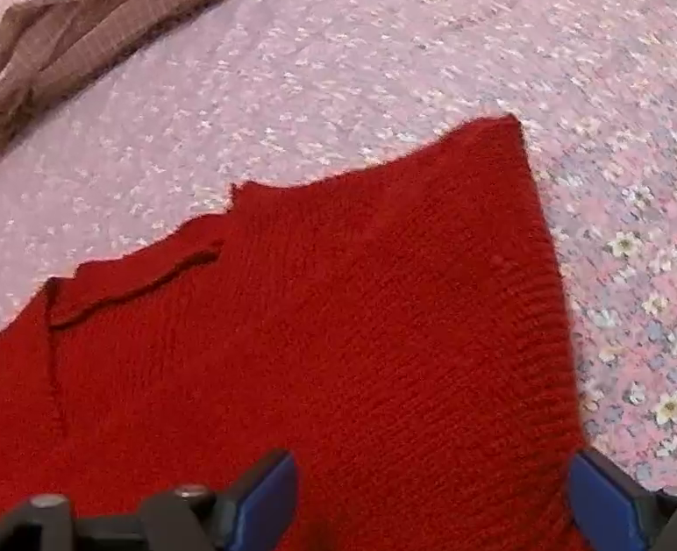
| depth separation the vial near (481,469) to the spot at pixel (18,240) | Not found |
| distance the spot at pixel (176,258) to the spot at pixel (235,387) | 12.1cm |
| distance from the spot at pixel (138,313) to the spot at pixel (240,418) | 13.1cm |
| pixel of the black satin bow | No black satin bow in this image |
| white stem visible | No |
| measured distance the sweater near (331,335) to the spot at pixel (533,271) | 7.1cm |
